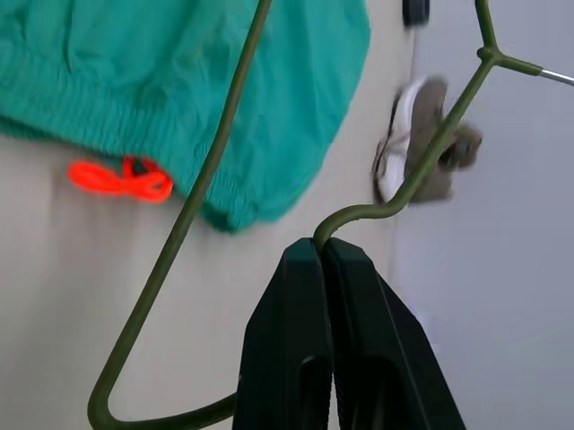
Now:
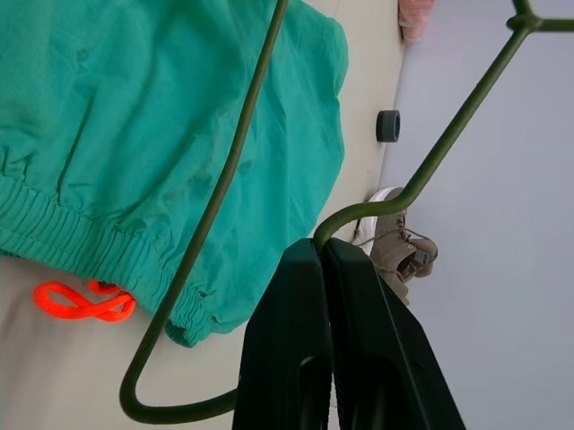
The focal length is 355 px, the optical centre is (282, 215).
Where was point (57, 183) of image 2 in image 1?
[63, 49]
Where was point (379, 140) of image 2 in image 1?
[407, 24]
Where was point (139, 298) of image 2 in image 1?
[175, 175]
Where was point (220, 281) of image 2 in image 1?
[255, 170]
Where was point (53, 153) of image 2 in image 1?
[48, 12]
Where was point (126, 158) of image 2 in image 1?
[131, 23]
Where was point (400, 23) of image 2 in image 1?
out of view
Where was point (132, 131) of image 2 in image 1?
out of view
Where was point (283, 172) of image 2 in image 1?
[307, 52]
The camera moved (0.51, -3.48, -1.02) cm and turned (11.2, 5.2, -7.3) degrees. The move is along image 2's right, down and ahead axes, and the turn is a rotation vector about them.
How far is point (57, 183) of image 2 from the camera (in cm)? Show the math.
In image 1: (63, 49)
Lens distortion: small
With the camera's turn undone = (63, 49) rotated by (-11.2, -5.2, 7.3) degrees = (54, 93)
Disparity in y = 93 - 183 = -90 px
Pixels from centre = 93 - 215 = -122 px
Depth = (focal length * move down - pixels from centre * move ahead) / disparity = (355 * (-3.48) - (-122) * (-1.02)) / (-90) = (-1235.4 - 124.44) / (-90) = -1359.84 / (-90) = 15.1 cm
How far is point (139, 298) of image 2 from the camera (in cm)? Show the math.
In image 1: (175, 175)
Lens distortion: small
With the camera's turn undone = (175, 175) rotated by (-11.2, -5.2, 7.3) degrees = (141, 229)
Disparity in y = 229 - 298 = -69 px
Pixels from centre = 229 - 215 = 14 px
Depth = (focal length * move down - pixels from centre * move ahead) / disparity = (355 * (-3.48) - 14 * (-1.02)) / (-69) = (-1235.4 - (-14.28)) / (-69) = -1221.12 / (-69) = 17.7 cm
